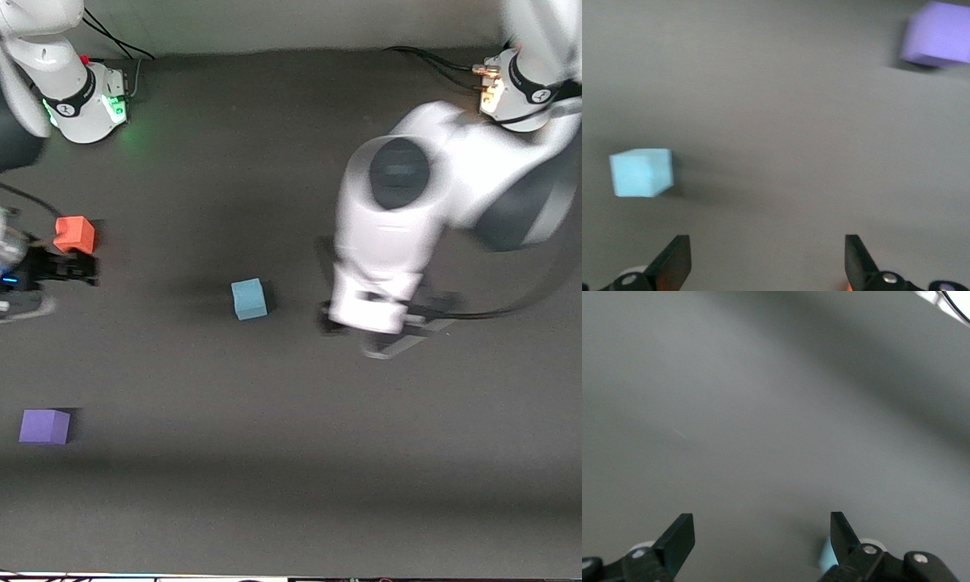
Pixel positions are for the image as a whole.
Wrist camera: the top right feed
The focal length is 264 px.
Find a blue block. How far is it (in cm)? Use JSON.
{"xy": [640, 171], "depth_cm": 35.9}
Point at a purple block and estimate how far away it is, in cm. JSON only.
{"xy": [947, 34], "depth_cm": 31.7}
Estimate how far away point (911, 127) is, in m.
0.39
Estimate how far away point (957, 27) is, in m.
0.32
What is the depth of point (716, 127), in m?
0.42
